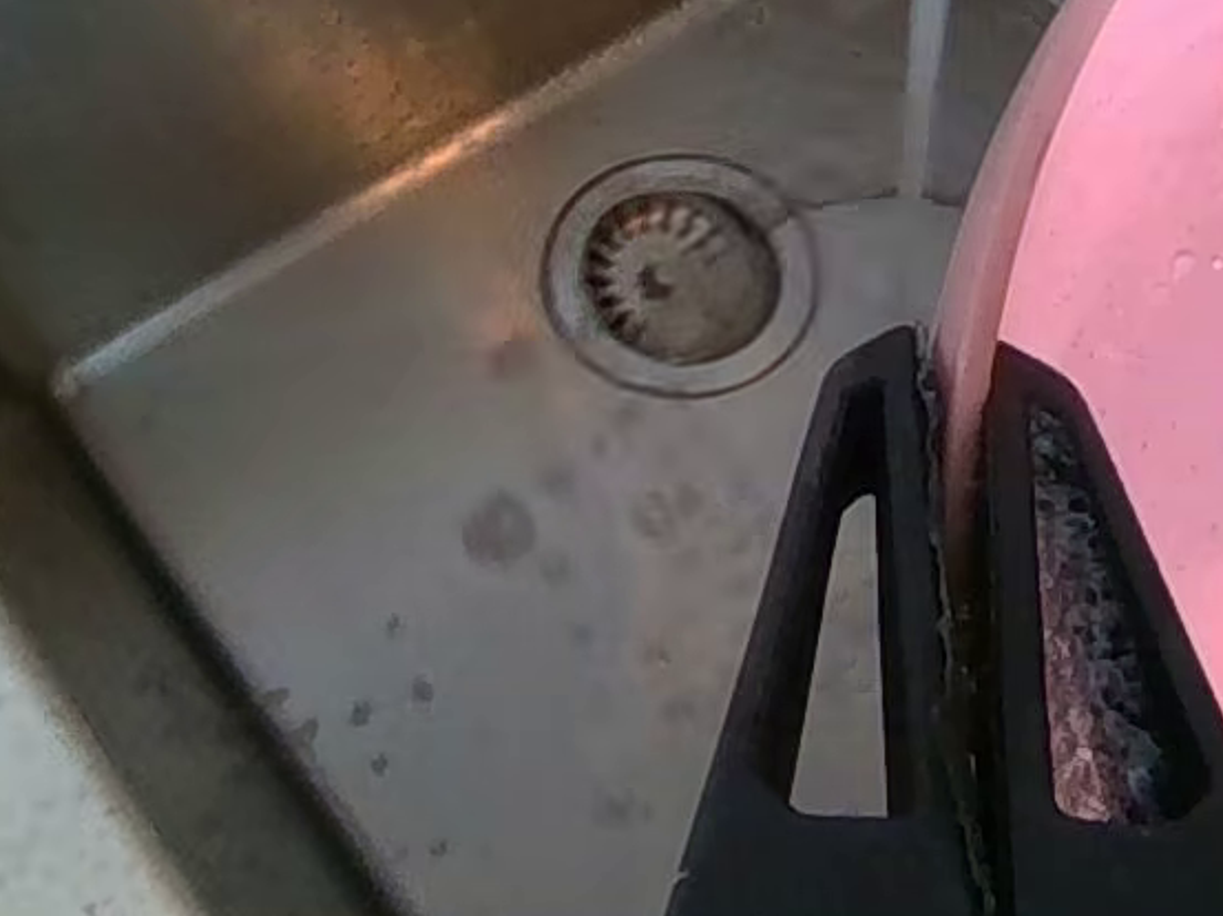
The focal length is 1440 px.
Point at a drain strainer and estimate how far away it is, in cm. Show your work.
Position in the image: (673, 259)
Edge pixels: (545, 275), (812, 275)
Span in the image = 812 - 545 = 267 px
True span ~ 11.1 cm
Distance from the camera = focal length * true span / span in the image = 1440 * 11.1 / 267 = 59.9 cm
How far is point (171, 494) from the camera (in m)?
0.54
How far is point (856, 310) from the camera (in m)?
0.61
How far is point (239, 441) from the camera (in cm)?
55.3
